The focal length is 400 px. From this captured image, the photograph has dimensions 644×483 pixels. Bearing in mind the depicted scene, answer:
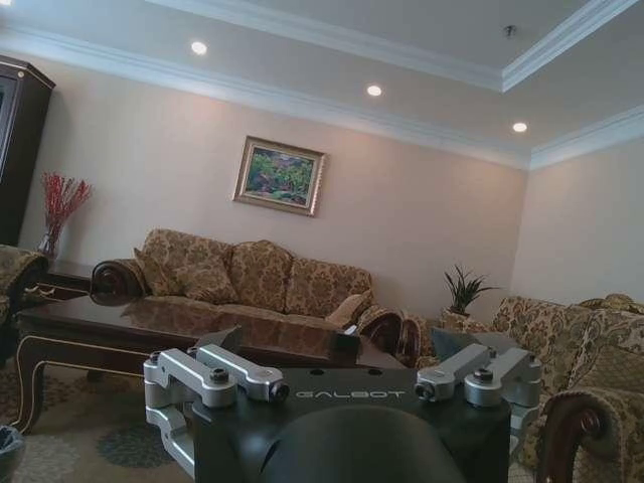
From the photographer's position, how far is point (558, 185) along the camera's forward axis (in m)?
3.75

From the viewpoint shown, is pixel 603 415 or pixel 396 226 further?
pixel 396 226

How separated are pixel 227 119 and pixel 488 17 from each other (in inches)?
93.82

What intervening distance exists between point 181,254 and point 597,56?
3.35 m

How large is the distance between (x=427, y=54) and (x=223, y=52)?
1.69 meters

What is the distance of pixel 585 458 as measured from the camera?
135.8 centimetres

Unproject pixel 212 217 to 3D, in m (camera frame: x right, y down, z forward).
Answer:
(-0.989, -0.266, 3.780)

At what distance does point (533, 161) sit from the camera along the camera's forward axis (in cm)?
417.6

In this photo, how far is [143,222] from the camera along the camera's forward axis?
3.69m

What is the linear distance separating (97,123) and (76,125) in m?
0.18

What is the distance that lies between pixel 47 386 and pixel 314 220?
2.50 meters

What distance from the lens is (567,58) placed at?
8.332ft

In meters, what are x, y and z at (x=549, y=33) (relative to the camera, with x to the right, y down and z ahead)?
(1.516, -1.375, 2.520)

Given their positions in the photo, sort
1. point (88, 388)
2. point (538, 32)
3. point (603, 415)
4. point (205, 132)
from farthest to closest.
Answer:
point (205, 132) > point (538, 32) > point (88, 388) > point (603, 415)

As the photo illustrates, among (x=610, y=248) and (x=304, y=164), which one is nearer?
(x=610, y=248)

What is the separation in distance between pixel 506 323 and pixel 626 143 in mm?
1822

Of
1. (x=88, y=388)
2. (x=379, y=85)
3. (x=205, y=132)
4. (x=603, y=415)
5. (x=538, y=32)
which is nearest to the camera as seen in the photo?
(x=603, y=415)

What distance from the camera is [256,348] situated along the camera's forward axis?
5.595ft

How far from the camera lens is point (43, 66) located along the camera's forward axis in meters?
3.61

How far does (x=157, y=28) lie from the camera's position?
314.8 cm

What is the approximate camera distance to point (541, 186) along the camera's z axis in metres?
3.99

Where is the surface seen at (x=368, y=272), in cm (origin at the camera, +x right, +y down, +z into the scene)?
(49.2, 24.9, 368.6)

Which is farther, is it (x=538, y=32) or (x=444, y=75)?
(x=444, y=75)
